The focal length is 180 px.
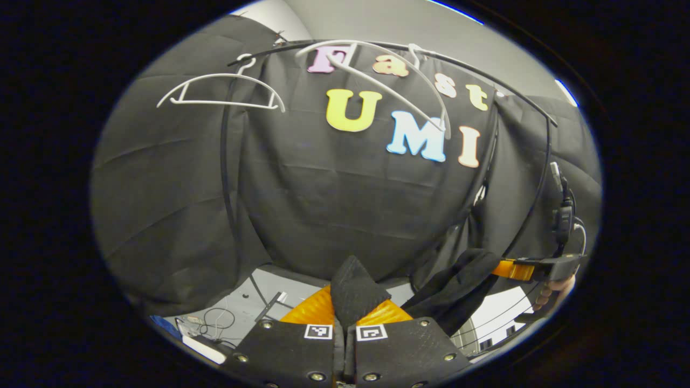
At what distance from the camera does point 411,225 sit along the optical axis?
92.6 centimetres

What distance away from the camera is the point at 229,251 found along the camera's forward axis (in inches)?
33.18

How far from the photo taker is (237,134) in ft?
2.759

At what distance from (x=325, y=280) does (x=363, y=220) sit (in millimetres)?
574

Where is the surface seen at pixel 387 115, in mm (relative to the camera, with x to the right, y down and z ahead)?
(224, -494, 791)

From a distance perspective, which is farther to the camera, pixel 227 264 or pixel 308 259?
pixel 308 259

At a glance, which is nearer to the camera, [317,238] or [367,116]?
[367,116]

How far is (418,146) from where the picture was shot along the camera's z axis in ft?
2.677

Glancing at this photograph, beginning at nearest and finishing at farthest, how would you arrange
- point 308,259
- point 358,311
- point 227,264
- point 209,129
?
point 358,311 < point 209,129 < point 227,264 < point 308,259

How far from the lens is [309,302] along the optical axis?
9.3 centimetres

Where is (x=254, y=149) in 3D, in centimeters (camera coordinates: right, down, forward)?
(-54.8, -33.5, 90.2)

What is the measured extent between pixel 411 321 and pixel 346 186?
0.866m

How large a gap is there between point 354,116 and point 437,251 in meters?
1.045

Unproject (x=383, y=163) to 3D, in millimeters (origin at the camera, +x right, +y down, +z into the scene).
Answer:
(201, -204, 860)

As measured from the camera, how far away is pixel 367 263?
105.4 cm

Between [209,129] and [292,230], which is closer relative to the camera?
[209,129]

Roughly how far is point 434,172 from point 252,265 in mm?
1318

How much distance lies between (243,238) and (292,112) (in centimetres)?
92.1

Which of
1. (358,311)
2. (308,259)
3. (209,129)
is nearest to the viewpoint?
(358,311)

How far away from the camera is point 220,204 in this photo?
78.9 cm

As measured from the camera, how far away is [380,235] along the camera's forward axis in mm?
976

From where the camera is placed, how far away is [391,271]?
1061 mm

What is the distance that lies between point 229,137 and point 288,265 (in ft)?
3.412
